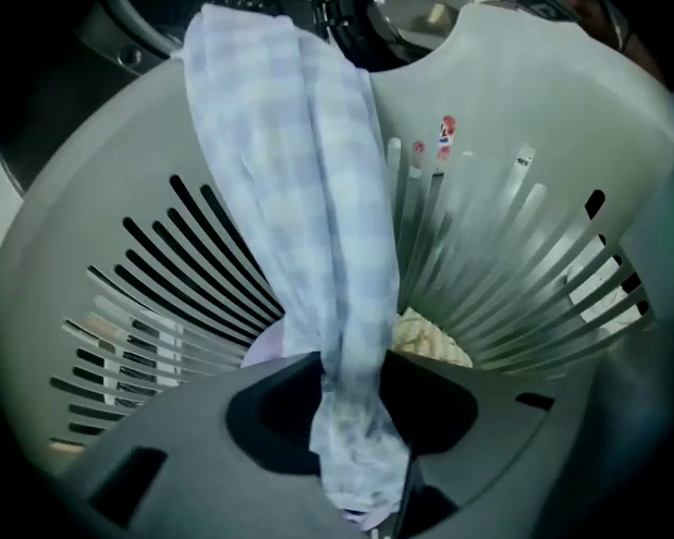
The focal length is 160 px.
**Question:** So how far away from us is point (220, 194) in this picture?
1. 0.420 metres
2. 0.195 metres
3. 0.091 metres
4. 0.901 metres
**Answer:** 3. 0.091 metres

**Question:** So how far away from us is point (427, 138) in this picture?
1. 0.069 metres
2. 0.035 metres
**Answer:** 1. 0.069 metres

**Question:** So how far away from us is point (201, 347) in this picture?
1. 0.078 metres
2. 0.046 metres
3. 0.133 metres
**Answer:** 3. 0.133 metres

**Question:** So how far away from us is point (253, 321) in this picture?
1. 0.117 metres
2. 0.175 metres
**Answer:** 2. 0.175 metres

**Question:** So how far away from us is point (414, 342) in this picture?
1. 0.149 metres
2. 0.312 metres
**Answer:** 1. 0.149 metres

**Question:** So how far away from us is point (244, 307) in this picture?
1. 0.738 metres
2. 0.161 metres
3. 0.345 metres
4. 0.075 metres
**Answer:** 2. 0.161 metres

